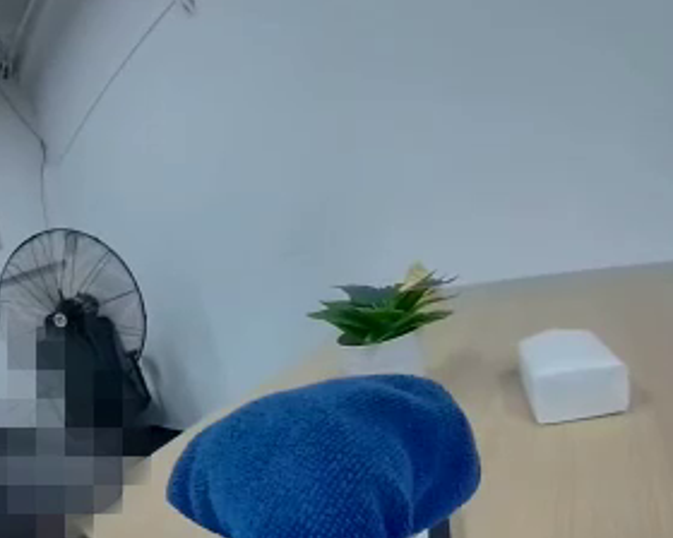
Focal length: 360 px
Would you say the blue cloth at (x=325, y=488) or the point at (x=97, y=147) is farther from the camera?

The point at (x=97, y=147).

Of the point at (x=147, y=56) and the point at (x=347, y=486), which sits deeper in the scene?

The point at (x=147, y=56).

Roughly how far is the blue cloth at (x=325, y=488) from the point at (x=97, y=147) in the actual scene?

2.42 m.

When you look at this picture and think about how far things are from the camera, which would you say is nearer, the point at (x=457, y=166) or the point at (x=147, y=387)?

The point at (x=457, y=166).

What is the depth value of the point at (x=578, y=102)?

0.81 m.

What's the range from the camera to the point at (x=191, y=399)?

1.97 m.

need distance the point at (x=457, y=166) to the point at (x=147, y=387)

2.29 m.

